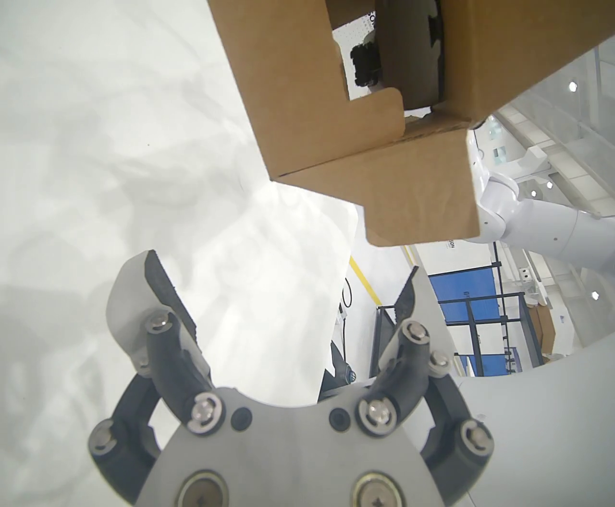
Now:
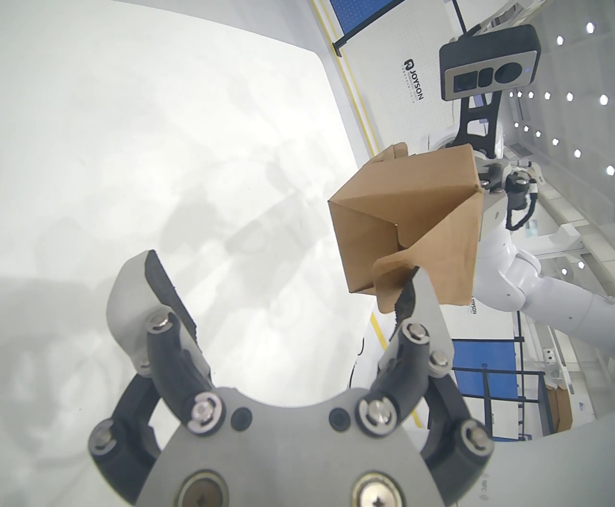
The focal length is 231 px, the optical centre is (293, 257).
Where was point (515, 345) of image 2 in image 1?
[493, 270]
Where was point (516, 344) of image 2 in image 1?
[493, 269]
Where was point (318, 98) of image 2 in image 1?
hidden
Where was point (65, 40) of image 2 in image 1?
out of view
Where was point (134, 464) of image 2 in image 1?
on the gripper
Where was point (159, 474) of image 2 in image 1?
on the gripper
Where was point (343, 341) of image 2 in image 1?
[318, 304]
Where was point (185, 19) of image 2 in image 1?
out of view
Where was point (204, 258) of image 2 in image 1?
[97, 247]
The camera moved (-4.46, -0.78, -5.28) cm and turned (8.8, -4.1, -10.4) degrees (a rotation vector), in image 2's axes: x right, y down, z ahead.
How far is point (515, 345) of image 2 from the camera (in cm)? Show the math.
Same point in image 1: (493, 270)
Lens distortion: too large to triangulate
Depth by eye: about 285.3 cm
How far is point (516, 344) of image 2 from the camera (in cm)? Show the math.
Same point in image 1: (493, 269)
Lens distortion: too large to triangulate
Depth by eye: about 285.5 cm
